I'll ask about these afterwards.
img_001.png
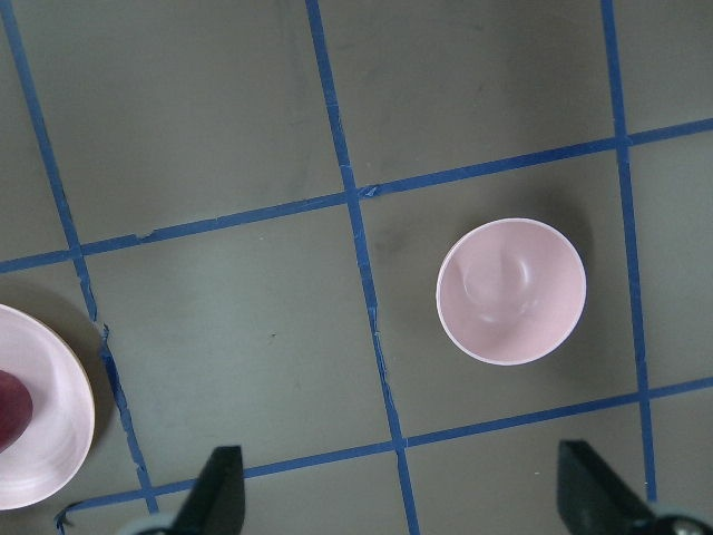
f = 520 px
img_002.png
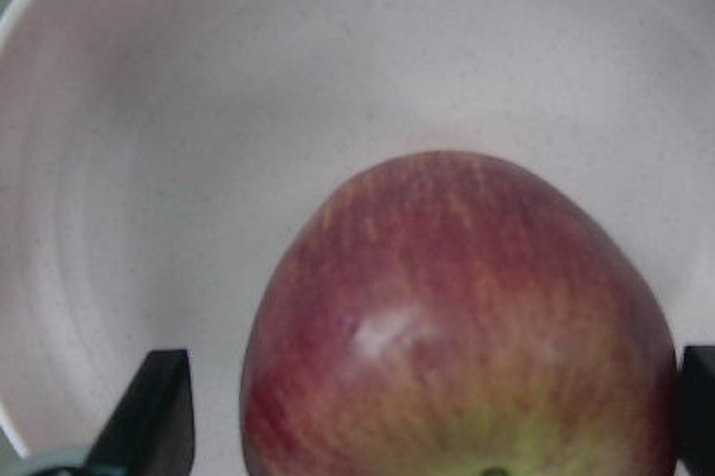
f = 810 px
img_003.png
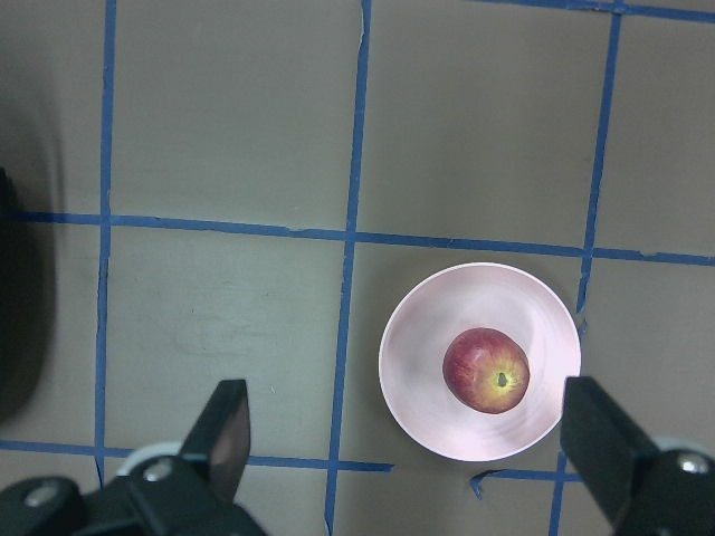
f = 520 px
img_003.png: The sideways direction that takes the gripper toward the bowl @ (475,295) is right.
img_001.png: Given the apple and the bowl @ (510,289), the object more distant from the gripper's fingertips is the apple.
